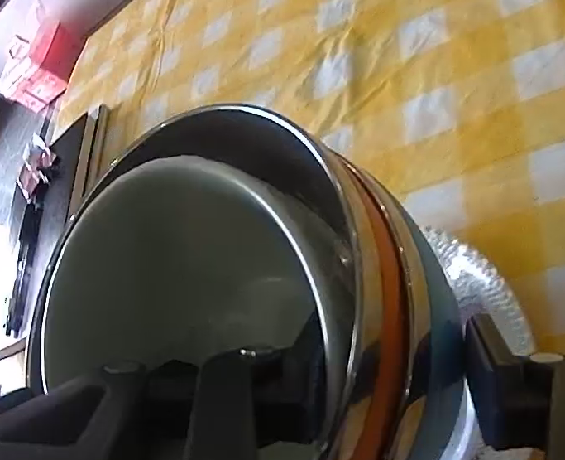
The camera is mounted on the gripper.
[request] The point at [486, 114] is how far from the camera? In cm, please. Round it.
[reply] Its depth is about 27 cm.
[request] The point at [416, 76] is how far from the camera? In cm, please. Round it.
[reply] Its depth is about 31 cm.
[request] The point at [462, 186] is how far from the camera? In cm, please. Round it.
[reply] Its depth is about 26 cm.
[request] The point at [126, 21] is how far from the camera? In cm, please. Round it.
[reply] Its depth is about 64 cm.
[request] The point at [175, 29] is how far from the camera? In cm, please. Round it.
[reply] Its depth is about 54 cm.
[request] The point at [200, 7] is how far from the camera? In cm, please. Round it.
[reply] Its depth is about 52 cm.
